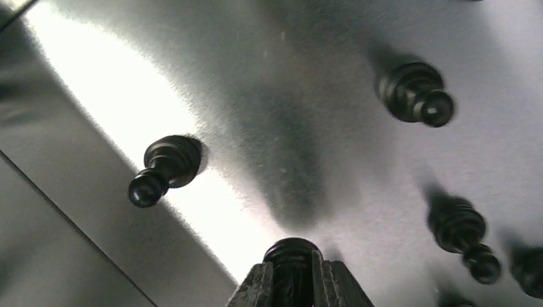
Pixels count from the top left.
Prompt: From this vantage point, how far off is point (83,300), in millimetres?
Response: 134 millimetres.

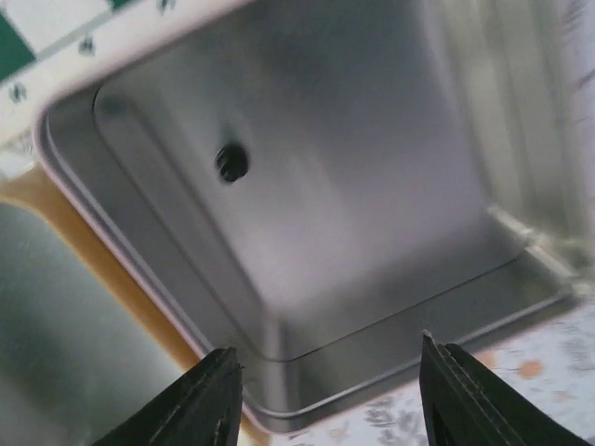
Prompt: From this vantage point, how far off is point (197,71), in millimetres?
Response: 178 millimetres.

